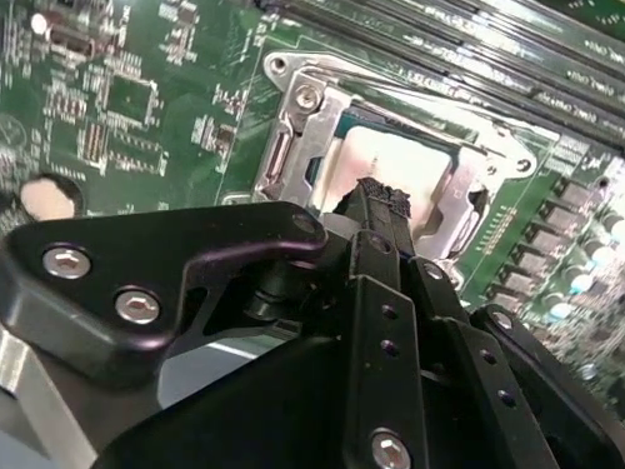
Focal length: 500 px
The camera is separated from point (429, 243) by 178 mm.
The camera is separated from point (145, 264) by 78 mm.
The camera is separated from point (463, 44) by 157 mm.
